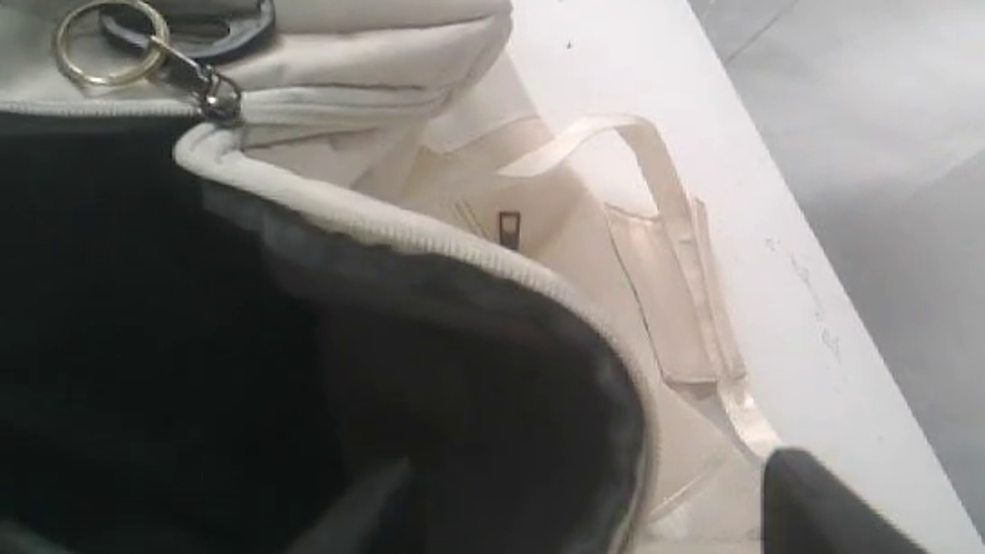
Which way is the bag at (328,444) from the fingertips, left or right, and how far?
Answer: Left 0.098 m
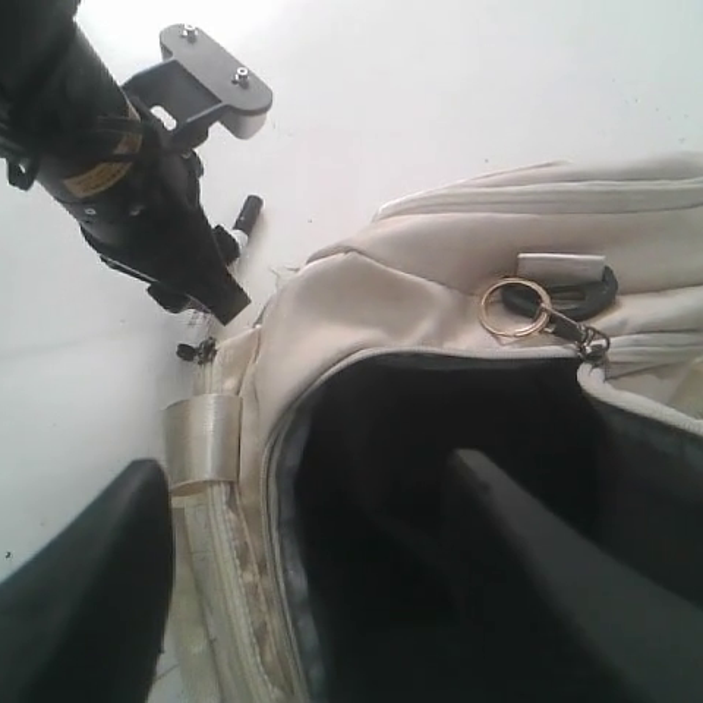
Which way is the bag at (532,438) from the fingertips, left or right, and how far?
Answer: Right 0.121 m
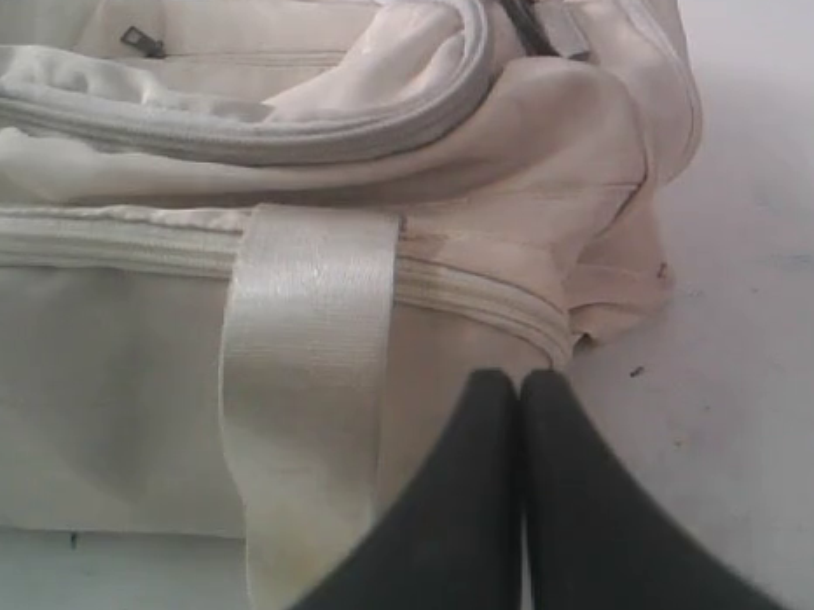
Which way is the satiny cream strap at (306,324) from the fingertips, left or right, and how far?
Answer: Left 0.046 m
